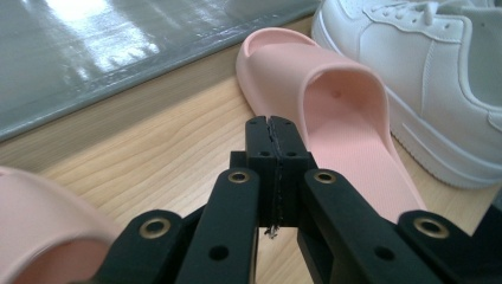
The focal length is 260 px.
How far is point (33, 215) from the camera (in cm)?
12.1
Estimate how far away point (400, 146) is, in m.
0.255
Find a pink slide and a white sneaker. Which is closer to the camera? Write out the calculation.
Pink slide: pixel (306, 85), depth ≈ 17.8 cm
White sneaker: pixel (428, 44), depth ≈ 21.5 cm
Comparison: 17.8 < 21.5
Answer: pink slide
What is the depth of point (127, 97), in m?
0.248
